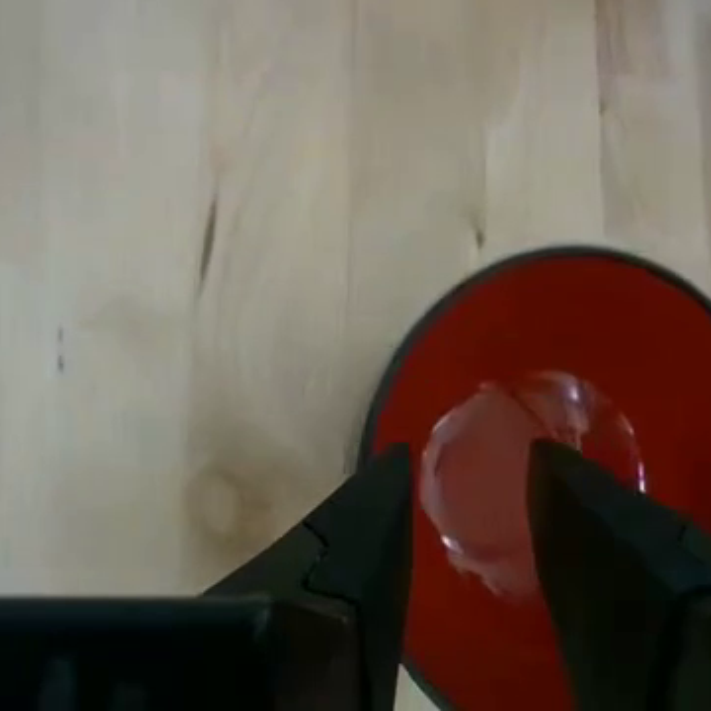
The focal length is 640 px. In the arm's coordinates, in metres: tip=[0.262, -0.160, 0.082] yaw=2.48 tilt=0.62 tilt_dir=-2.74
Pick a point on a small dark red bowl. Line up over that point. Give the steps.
Small dark red bowl: pixel (575, 313)
Where the gripper would land: (332, 475)
Error right in the image ≈ 0.053 m
Error up in the image ≈ 0.043 m
Image right, in the arm's axes = (cos(yaw), sin(yaw)) = (cos(2.48), sin(2.48)) = (-0.789, 0.614)
Image up, in the arm's axes = (-sin(yaw), cos(yaw)) = (-0.614, -0.789)
Move = error right × image right + error up × image up = 0.053 × (-0.789, 0.614) + 0.043 × (-0.614, -0.789) = (-0.068, -0.001) m
New position = tip + move = (0.262, -0.160) + (-0.068, -0.001) = (0.194, -0.161) m
Distance to move = √((-0.068)² + (-0.001)²) = 0.068 m
Already lined up (within 0.02 m)? 0.068 ≥ 0.02, so no
